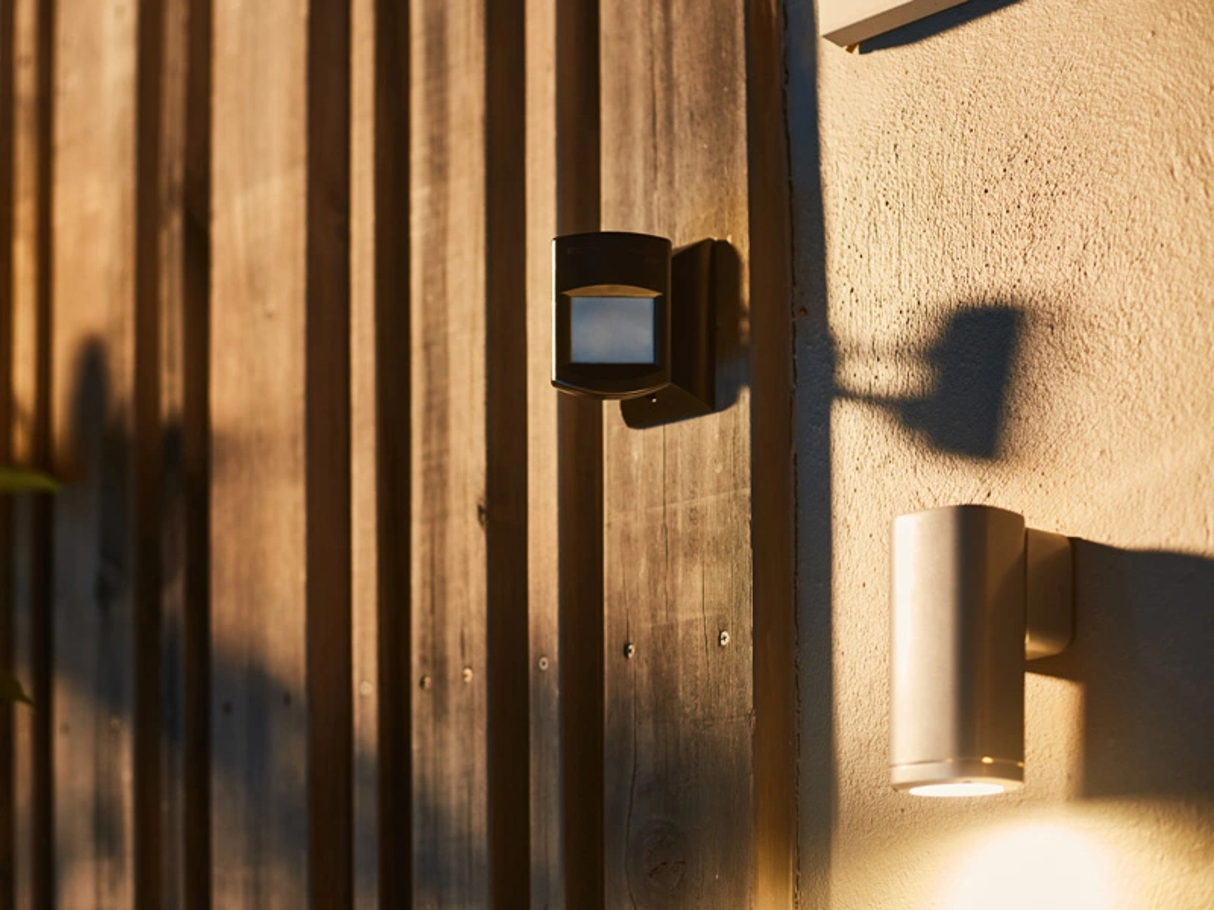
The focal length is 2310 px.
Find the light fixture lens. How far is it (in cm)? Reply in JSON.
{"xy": [958, 789], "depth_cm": 117.9}
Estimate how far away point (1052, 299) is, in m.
1.222
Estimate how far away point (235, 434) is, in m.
1.838
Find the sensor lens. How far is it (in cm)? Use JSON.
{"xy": [612, 329], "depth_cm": 139.4}
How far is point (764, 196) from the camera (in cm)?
138.5
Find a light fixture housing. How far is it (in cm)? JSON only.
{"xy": [970, 645], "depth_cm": 113.8}
